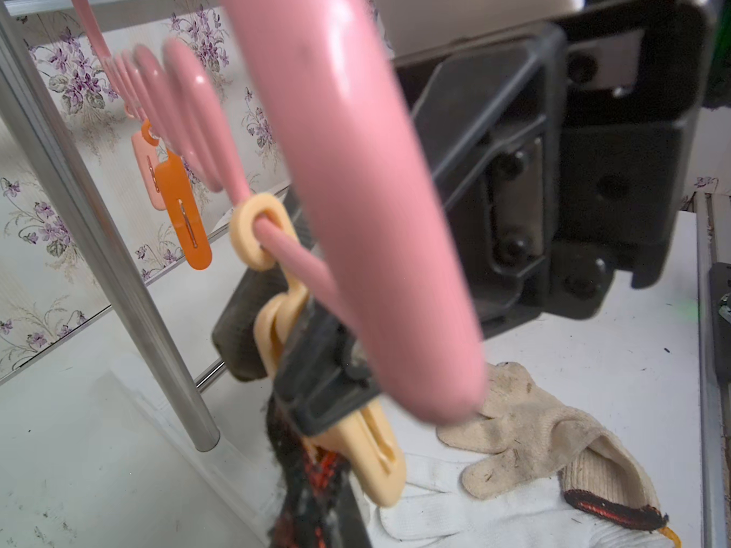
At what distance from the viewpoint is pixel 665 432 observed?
369 millimetres

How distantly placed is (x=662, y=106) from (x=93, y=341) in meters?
0.619

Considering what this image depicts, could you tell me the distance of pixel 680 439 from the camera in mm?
364

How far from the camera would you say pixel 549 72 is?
82 millimetres

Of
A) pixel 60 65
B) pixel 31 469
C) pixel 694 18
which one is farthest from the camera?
pixel 60 65

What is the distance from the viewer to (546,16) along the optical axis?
95mm

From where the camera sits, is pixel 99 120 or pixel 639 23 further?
pixel 99 120

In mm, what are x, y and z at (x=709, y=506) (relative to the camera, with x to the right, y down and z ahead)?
(270, 173, 322)

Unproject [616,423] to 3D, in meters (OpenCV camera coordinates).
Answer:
(0.235, 0.134, 0.376)

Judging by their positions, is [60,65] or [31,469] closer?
[31,469]

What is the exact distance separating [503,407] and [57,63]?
69.1 cm

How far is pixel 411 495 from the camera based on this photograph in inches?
12.73

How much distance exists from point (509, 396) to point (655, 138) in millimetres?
349

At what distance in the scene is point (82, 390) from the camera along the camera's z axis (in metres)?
0.419

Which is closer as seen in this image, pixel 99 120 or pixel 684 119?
pixel 684 119

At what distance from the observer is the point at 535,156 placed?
0.087 m

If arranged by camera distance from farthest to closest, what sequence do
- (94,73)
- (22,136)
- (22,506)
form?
(94,73) → (22,506) → (22,136)

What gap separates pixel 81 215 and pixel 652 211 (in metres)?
0.226

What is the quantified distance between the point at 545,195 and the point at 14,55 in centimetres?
20.4

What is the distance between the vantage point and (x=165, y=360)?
235 millimetres

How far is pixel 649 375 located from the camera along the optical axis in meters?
0.418

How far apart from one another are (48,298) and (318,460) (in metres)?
0.626

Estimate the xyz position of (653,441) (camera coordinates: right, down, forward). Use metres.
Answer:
(0.258, 0.143, 0.363)
